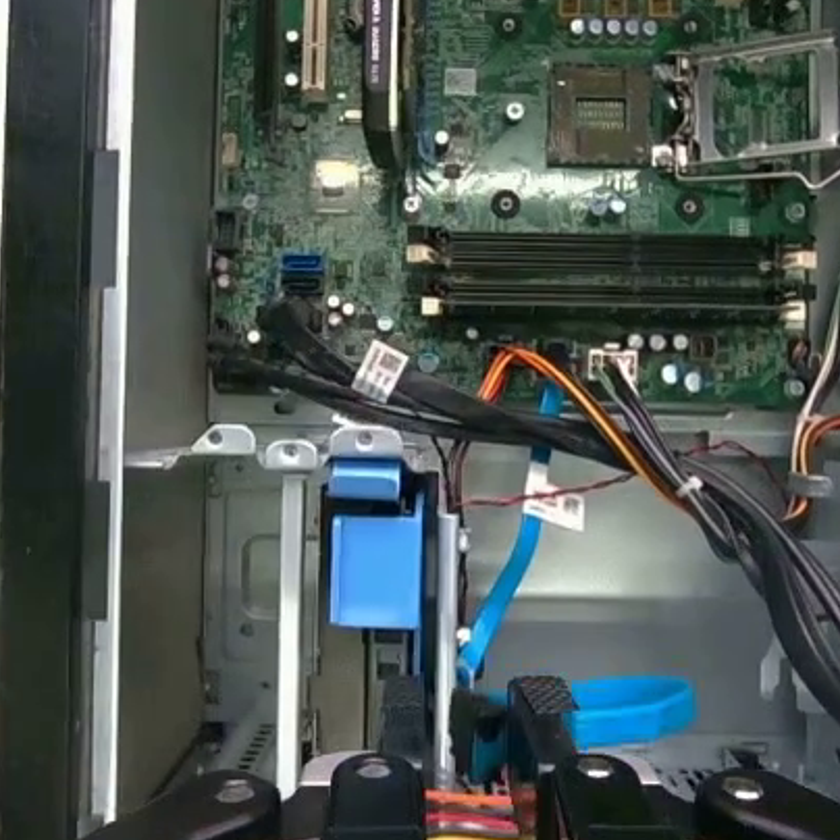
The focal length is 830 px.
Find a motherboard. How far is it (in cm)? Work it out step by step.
Location: (485, 96)
Endpoints: (219, 131), (792, 149)
Size in the image = √((792 - 219)² + (149 - 131)²) = 573 px
True size ≈ 23.2 cm
Depth = focal length × true size / size in the image = 830 × 23.2 / 573 = 33.6 cm
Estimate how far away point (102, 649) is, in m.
0.190
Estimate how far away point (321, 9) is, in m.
0.334
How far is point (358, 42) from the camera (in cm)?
34.3
